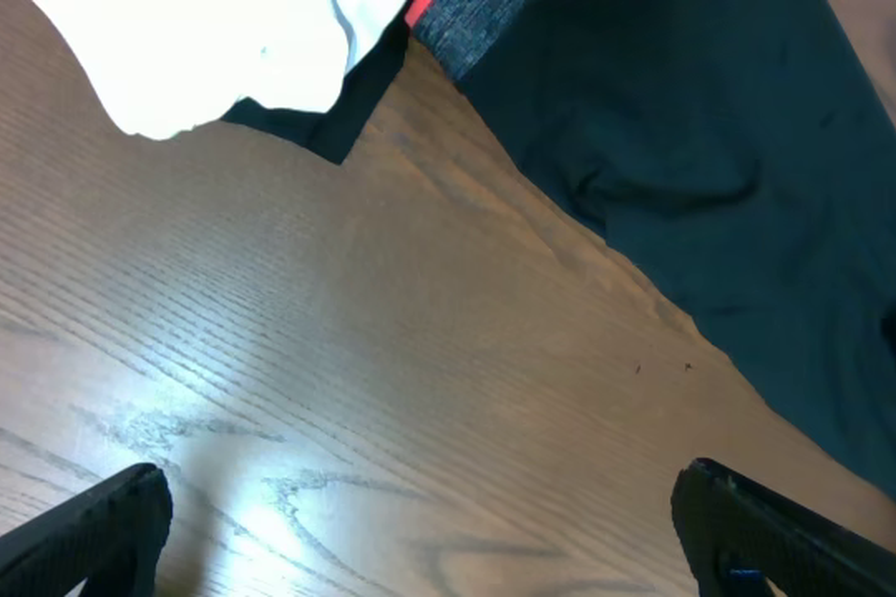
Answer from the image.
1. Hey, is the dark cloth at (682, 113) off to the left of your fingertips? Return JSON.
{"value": false}
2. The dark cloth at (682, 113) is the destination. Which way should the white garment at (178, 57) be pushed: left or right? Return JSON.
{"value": "right"}
